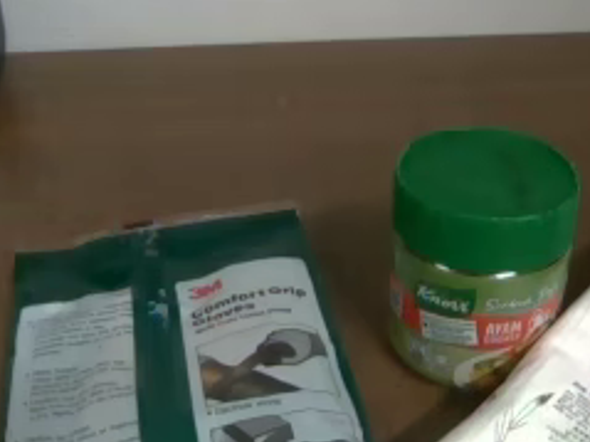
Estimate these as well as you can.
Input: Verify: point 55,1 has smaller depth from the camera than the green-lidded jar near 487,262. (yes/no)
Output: no
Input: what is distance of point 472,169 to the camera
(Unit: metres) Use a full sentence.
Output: Point 472,169 sits 0.302 m from the camera.
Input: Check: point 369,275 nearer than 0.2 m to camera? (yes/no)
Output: no
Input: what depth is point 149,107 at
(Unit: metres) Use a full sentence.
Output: Point 149,107 appears at a camera distance of 0.532 m.
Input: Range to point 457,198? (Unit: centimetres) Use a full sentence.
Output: The depth of point 457,198 is 28.7 cm.
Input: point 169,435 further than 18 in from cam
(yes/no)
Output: no
